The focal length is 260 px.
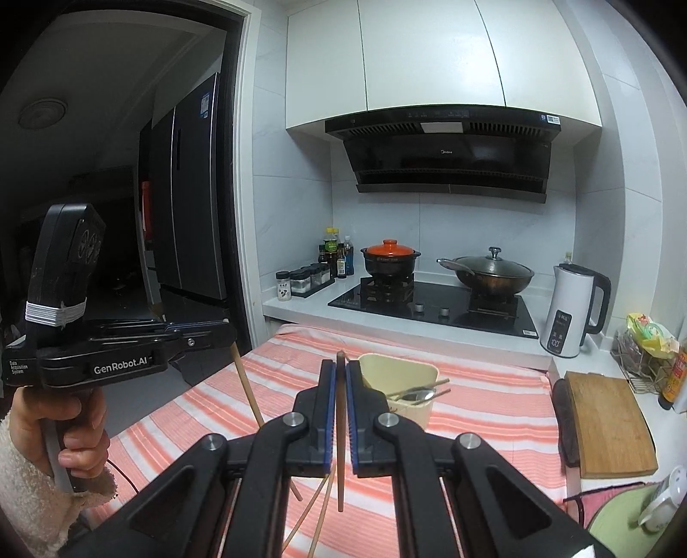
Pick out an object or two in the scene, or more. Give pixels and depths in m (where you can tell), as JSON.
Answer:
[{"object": "container", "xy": [411, 412]}, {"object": "dark fridge", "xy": [188, 193], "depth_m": 1.019}, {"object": "darker brown chopstick", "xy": [341, 485]}]

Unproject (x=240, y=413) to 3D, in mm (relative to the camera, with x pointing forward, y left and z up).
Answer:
(514, 218, -258)

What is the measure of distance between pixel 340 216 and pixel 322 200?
14.7 centimetres

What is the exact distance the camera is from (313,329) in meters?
0.86

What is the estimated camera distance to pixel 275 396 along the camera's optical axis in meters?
0.58

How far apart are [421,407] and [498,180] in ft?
3.20

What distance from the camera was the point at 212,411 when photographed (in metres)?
0.52

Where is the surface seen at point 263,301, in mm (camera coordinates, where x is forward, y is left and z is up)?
(1030, 301, -20)

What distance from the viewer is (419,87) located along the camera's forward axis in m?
0.67

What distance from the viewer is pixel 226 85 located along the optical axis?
696 millimetres

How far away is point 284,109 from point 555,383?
4.476 ft

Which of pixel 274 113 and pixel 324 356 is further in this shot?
pixel 274 113

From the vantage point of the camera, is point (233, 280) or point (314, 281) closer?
point (233, 280)

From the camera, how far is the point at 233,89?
0.71 m

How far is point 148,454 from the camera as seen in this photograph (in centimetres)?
35.9

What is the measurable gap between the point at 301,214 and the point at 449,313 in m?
0.77

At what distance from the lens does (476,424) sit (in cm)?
44.8

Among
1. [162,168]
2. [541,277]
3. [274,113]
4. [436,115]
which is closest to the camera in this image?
[436,115]
